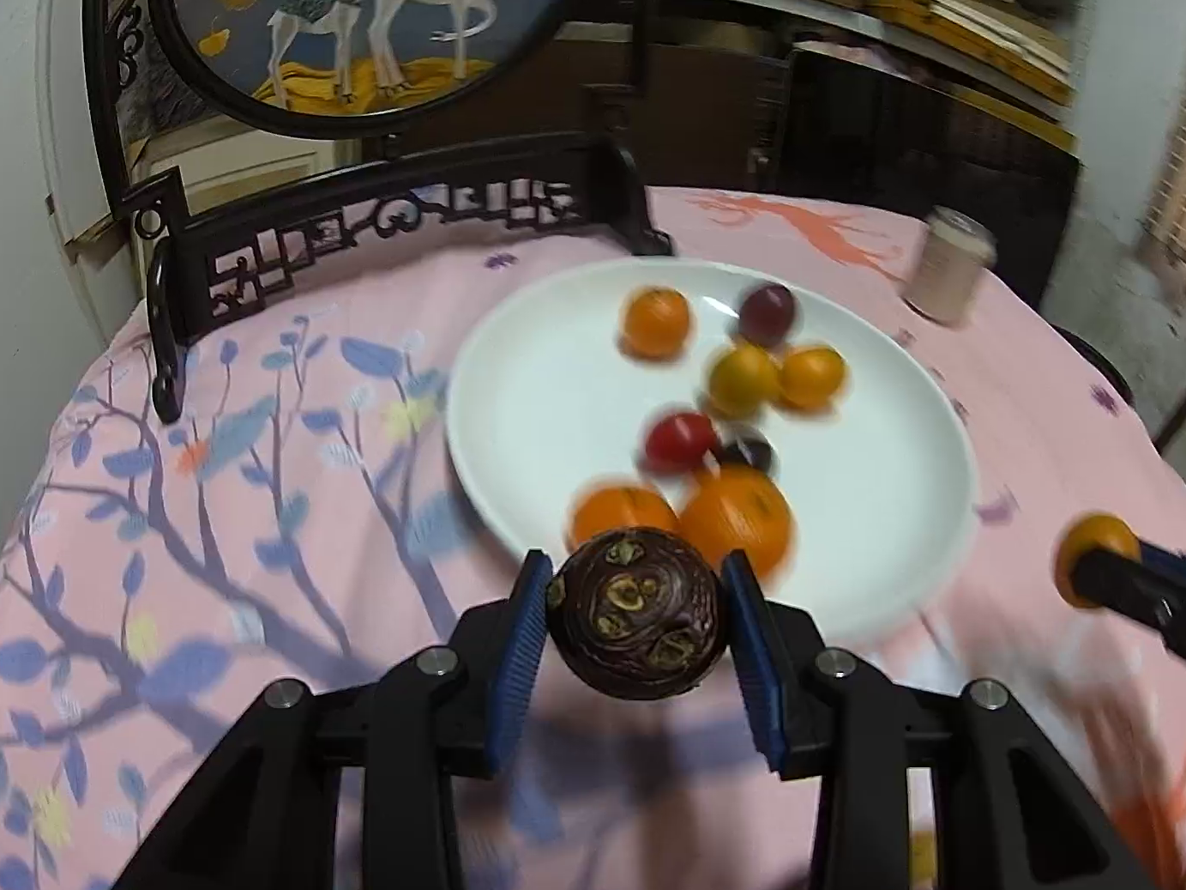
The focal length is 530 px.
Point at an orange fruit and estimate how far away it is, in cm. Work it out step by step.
Position in the image: (736, 508)
Edges: (690, 498), (790, 544)
Size in pixels = sqrt((790 - 690)**2 + (544 - 498)**2) = 110 px
True size ~ 4.0 cm
Depth = focal length * true size / size in pixels = 530 * 4.0 / 110 = 19.3 cm
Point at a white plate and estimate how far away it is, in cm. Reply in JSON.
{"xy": [550, 412], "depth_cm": 26.0}
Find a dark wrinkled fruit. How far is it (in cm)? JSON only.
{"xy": [635, 620], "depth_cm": 10.2}
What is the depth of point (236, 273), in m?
0.280
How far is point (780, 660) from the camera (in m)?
0.081
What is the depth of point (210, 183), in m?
0.784
